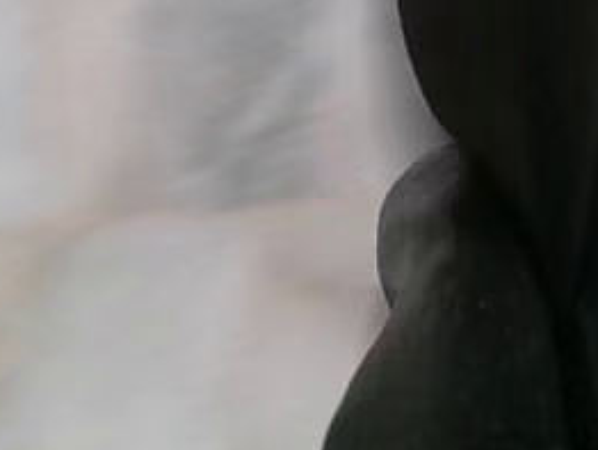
Operator: Between point x=76, y=181 and point x=583, y=302, which is at greater depth? Answer in JSON.
Robot: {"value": "point x=76, y=181"}
Operator: i need the depth for point x=28, y=19
Report lengths in centimetres. Round it. Answer in JSON.
Robot: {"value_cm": 80}
Operator: please estimate depth for point x=97, y=3
Report lengths in centimetres. Round it. Answer in JSON.
Robot: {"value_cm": 79}
